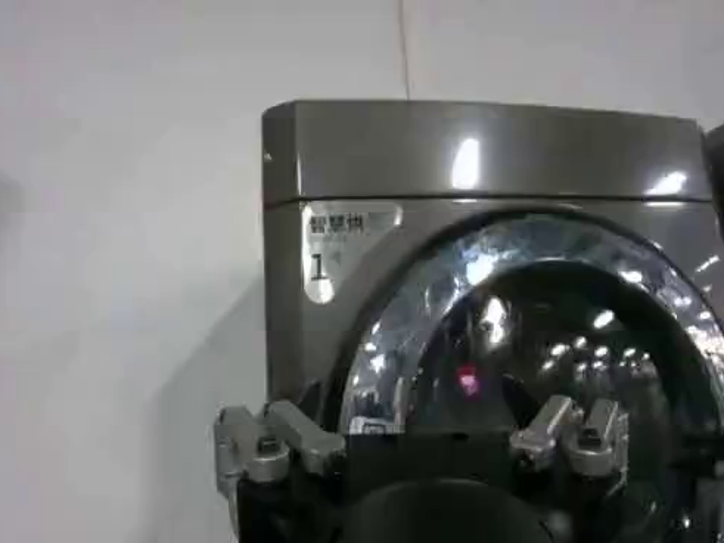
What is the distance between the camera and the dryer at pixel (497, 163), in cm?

61.7

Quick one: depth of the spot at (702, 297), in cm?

61.7

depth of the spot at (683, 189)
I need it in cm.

67.5

